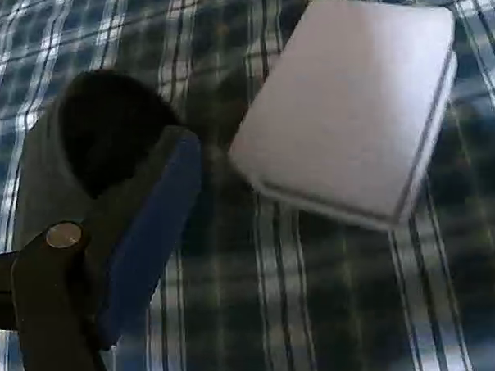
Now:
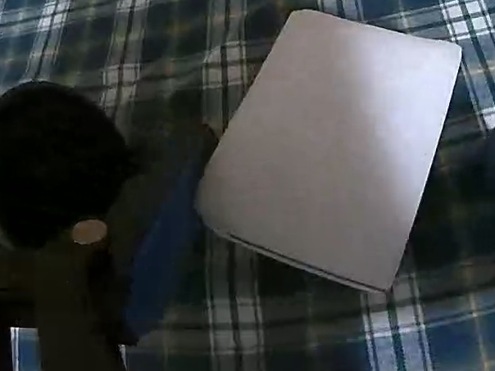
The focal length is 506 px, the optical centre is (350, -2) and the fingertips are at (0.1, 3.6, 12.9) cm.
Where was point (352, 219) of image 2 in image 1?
[368, 166]
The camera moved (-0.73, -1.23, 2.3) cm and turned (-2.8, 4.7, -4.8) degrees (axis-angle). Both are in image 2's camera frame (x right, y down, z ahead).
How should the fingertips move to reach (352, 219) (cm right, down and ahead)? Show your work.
In image 1: (368, 166)
Lens distortion: too large to triangulate
Depth ≈ 9.5 cm
Right of the camera ≈ 0.0 cm
Down from the camera ≈ 4.4 cm
From the fingertips = (right, down, depth) - fingertips = (0.0, 4.4, 9.5) - (0.1, 3.6, 12.9) = (-0.1, 0.8, -3.4) cm
Between the fingers? maybe
